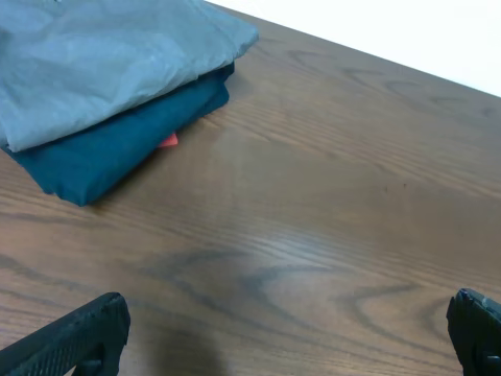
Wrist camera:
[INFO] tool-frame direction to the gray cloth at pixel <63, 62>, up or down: Up
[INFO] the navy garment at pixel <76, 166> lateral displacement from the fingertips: Left: 19.1 centimeters
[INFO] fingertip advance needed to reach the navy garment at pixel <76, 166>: 20.8 centimeters
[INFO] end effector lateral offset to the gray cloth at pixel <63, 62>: Left: 20.7 centimeters
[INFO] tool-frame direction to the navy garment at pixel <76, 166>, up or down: Down
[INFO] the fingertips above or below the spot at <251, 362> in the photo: Above
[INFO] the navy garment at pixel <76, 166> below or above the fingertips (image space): Above
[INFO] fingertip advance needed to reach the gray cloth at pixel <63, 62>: 25.5 centimeters
